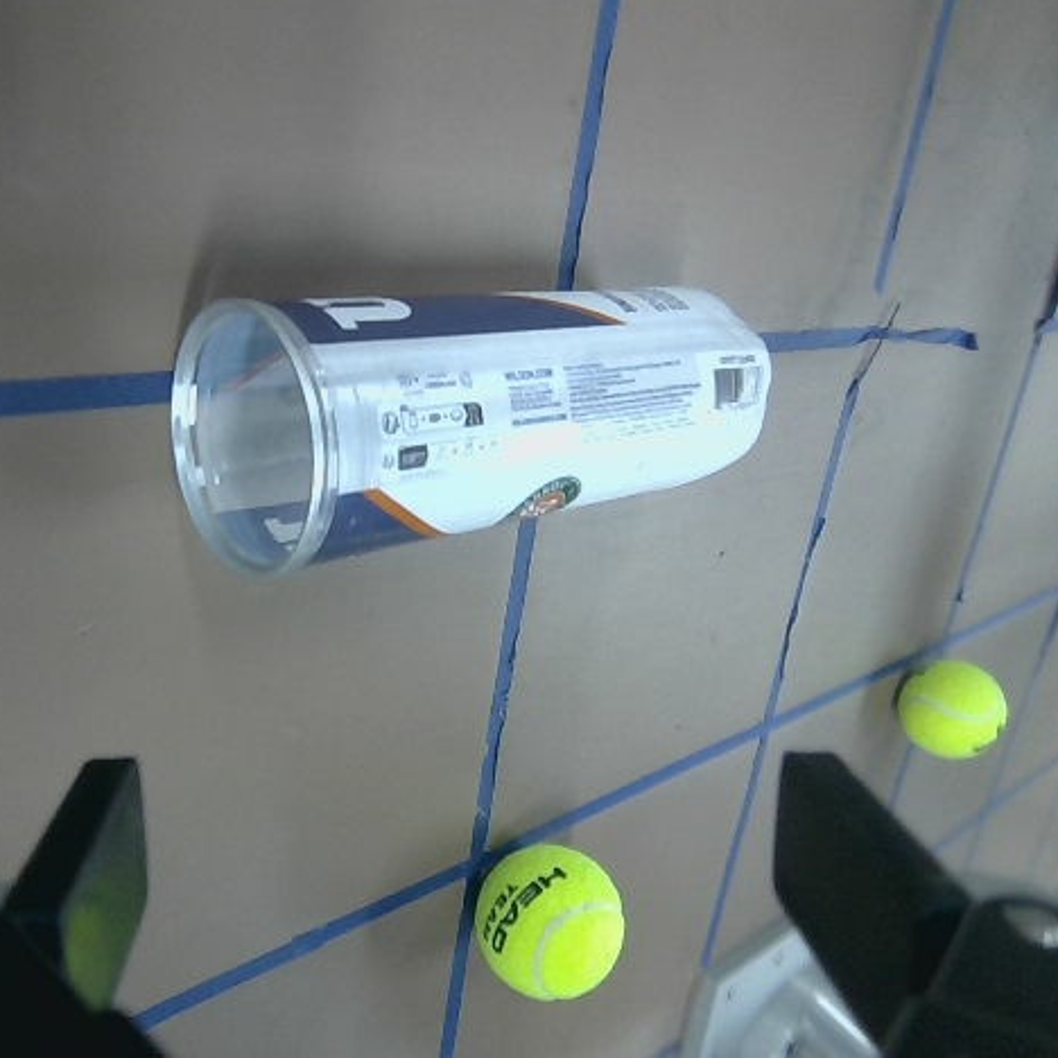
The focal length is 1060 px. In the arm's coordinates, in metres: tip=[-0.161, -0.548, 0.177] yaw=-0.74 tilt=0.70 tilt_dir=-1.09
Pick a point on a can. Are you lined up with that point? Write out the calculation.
Can: at (347, 426)
Where the gripper would land if it went straight down: (26, 445)
Offset right in the image ≈ 0.057 m
Offset up in the image ≈ 0.012 m
Image right, in the arm's axes = (cos(yaw), sin(yaw)) = (cos(-0.74), sin(-0.74)) = (0.738, -0.674)
Image up, in the arm's axes = (-sin(yaw), cos(yaw)) = (0.674, 0.738)
Move = offset right · image right + offset up · image up = 0.057 · (0.738, -0.674) + 0.012 · (0.674, 0.738) = (0.050, -0.030) m
Target = tip + move = (-0.161, -0.548) + (0.050, -0.030) = (-0.111, -0.578) m
Length of the move = √(0.050² + (-0.030)²) = 0.058 m
Lined up (within 0.02 m)? 0.058 ≥ 0.02, so no
